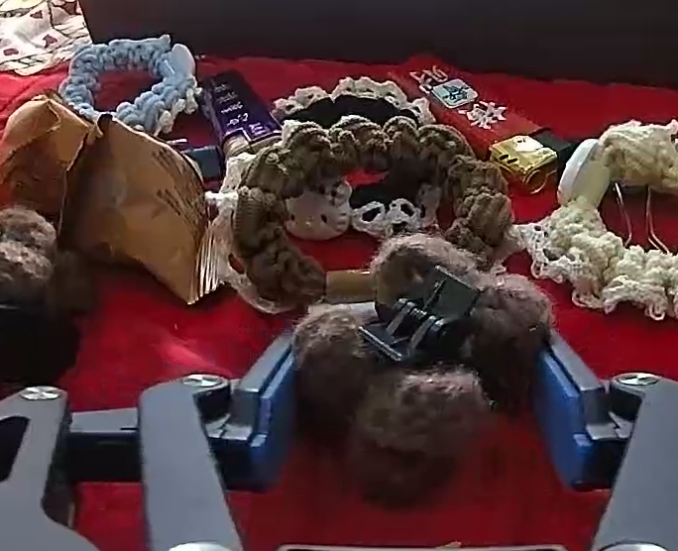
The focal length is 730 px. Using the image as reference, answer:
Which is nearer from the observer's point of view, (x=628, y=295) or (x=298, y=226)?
(x=628, y=295)

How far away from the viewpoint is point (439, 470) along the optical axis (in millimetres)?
142

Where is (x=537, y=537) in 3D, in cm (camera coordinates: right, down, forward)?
(3.8, 5.3, 13.7)

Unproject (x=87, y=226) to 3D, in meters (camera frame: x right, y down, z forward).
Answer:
(-0.069, -0.012, 0.194)

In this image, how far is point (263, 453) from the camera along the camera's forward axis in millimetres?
102

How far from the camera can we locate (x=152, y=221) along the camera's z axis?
0.19 meters

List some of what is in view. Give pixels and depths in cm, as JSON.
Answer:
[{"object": "open black box", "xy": [446, 21], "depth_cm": 26.3}, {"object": "olive crocheted scrunchie", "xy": [377, 179], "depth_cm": 21.0}, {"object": "cream scrunchie", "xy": [654, 219], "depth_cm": 19.5}]

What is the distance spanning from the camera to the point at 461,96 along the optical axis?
243mm

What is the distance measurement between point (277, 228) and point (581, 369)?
9.3cm

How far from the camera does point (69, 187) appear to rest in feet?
0.62

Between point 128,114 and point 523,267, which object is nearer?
point 523,267

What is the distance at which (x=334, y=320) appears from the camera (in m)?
0.13

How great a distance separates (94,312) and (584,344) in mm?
127

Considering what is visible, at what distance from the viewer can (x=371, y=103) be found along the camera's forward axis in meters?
0.24

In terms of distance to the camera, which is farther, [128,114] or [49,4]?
[49,4]

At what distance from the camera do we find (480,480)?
0.15m

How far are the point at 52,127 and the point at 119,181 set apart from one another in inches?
1.61

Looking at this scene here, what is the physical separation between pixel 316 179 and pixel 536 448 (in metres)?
0.09
